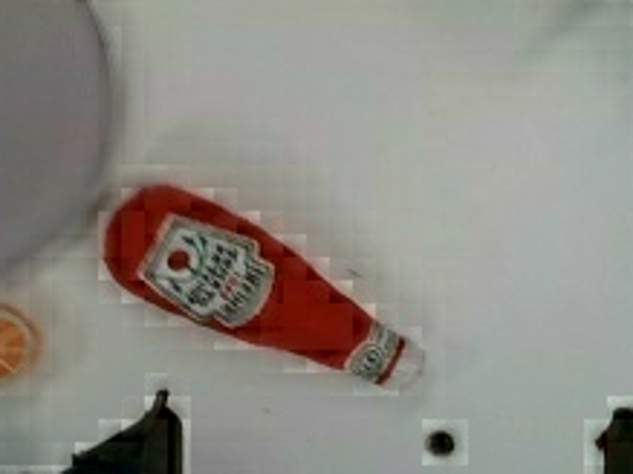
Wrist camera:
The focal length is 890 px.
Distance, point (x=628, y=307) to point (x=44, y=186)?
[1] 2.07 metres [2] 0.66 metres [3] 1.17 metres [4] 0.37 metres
[4] 0.37 metres
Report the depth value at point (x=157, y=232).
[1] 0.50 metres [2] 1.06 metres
[1] 0.50 metres
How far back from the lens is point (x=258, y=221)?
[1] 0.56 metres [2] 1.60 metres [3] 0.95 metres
[1] 0.56 metres
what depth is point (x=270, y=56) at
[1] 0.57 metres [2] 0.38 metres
[1] 0.57 metres
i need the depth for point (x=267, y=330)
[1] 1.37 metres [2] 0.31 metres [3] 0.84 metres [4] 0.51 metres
[4] 0.51 metres
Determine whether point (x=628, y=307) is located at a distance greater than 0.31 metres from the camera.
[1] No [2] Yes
[2] Yes
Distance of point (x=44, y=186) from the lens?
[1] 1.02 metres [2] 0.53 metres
[2] 0.53 metres
